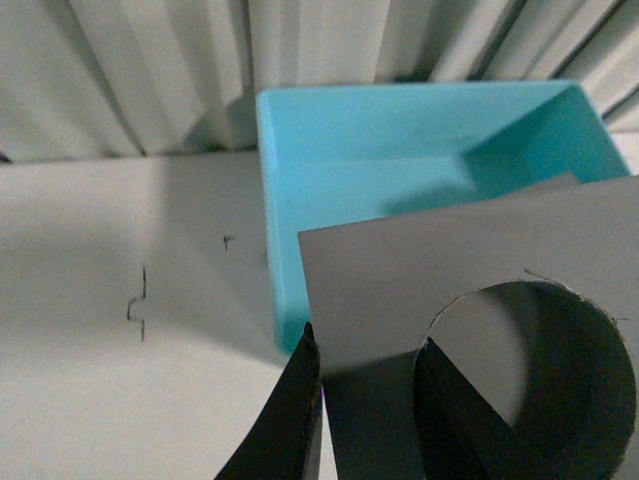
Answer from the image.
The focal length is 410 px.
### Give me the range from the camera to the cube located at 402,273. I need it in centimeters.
Approximately 9.1 cm.

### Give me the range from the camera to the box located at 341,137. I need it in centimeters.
Approximately 41.3 cm.

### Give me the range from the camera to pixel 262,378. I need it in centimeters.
Approximately 34.3 cm.

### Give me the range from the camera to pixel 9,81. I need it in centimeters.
Approximately 32.6 cm.

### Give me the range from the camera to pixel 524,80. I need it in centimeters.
Approximately 39.7 cm.

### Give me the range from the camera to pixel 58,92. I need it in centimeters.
Approximately 34.5 cm.

